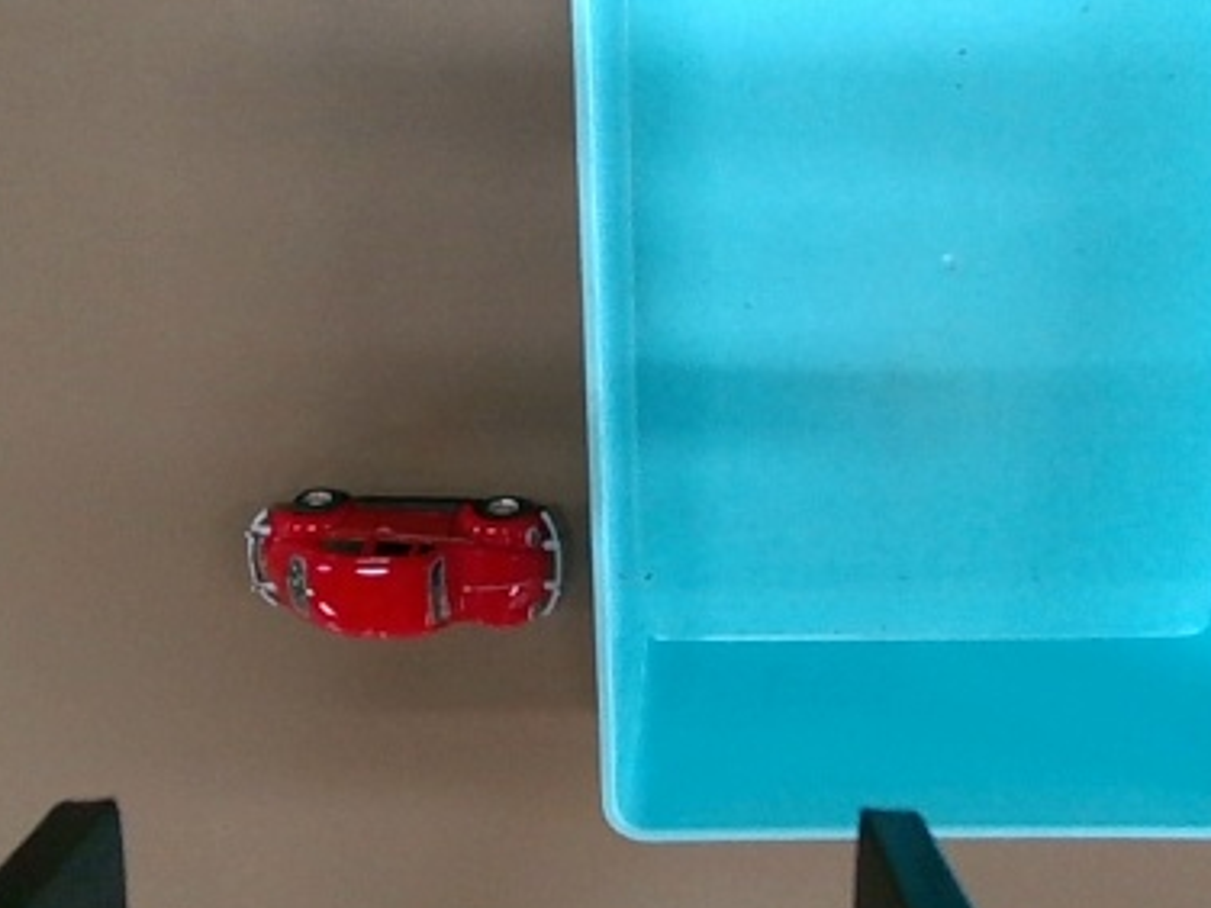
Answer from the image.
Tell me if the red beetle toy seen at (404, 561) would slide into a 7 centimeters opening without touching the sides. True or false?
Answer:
True.
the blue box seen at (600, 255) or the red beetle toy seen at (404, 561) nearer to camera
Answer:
Of the blue box seen at (600, 255) and the red beetle toy seen at (404, 561), the camera is closer to the blue box.
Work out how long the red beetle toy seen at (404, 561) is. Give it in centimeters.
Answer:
At full length, the red beetle toy seen at (404, 561) measures close to 11.6 centimeters.
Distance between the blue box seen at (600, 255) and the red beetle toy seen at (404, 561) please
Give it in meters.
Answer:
A straight line from the blue box seen at (600, 255) to the red beetle toy seen at (404, 561) would be 0.154 meters long.
